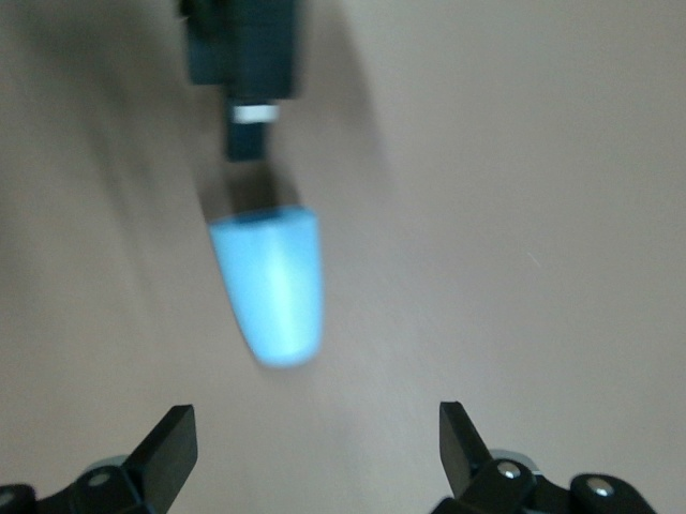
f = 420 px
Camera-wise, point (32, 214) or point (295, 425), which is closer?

point (32, 214)

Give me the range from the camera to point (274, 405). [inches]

14.2 inches

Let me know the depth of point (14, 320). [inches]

12.5 inches

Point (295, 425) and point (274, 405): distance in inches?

1.1 inches

